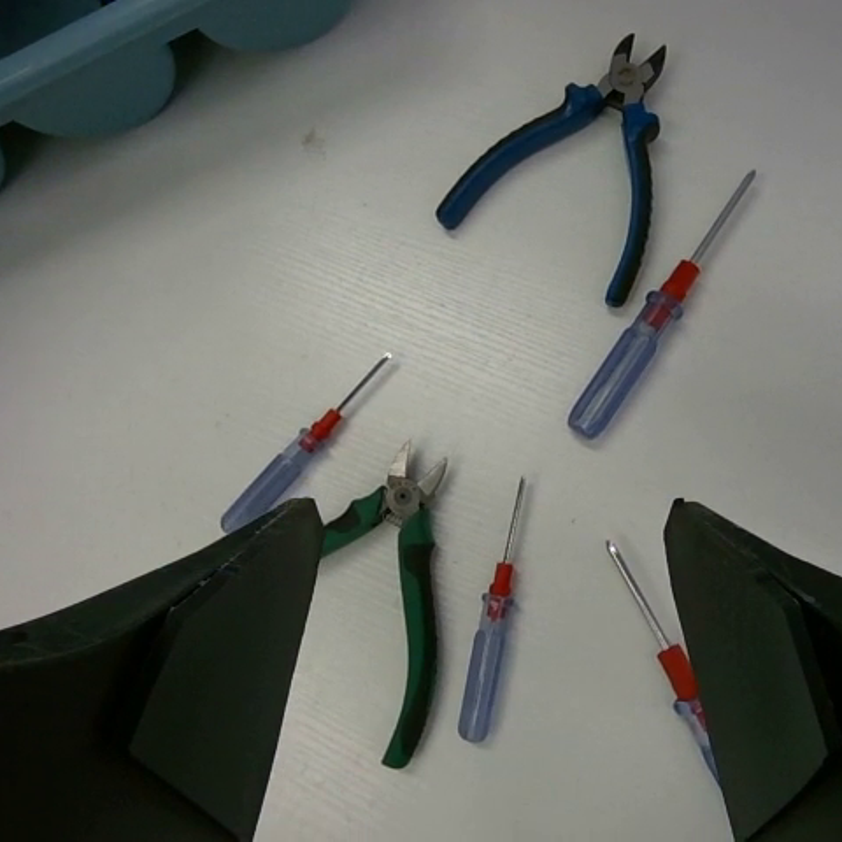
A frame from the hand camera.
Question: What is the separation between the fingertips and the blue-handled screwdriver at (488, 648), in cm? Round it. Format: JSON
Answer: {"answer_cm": 20}

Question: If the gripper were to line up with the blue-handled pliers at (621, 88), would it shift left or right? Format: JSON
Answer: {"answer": "right"}

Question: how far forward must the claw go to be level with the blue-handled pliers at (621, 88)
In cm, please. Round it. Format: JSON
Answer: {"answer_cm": 29}

